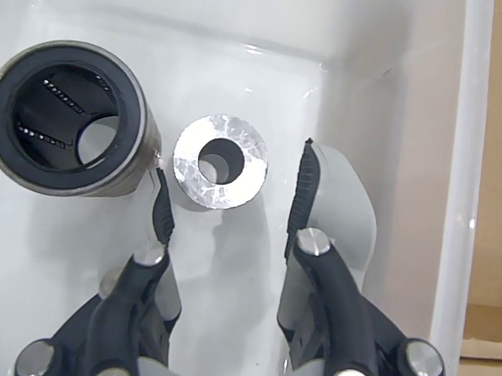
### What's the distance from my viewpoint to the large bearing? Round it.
4 inches or so.

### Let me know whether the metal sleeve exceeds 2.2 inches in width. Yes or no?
no

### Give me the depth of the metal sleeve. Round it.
Roughly 5 inches from the viewpoint.

